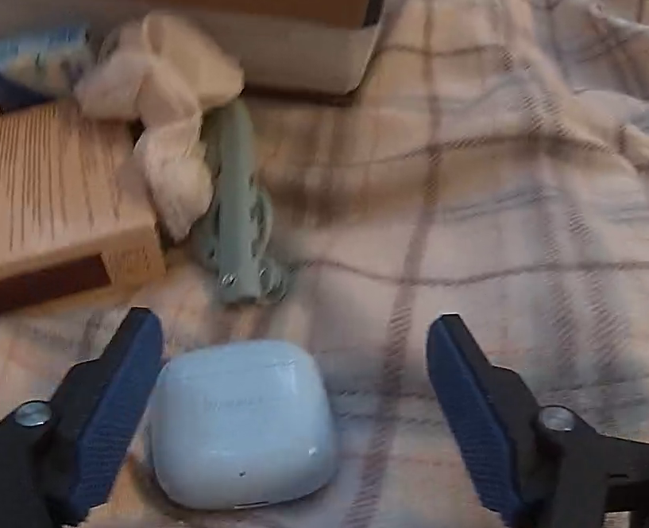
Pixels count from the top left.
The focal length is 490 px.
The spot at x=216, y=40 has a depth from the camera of 20 cm.
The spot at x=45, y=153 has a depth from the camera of 18 cm.
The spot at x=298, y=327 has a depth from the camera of 15 cm.
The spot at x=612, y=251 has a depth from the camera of 15 cm.
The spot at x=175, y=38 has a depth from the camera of 18 cm.
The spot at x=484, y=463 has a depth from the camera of 8 cm.
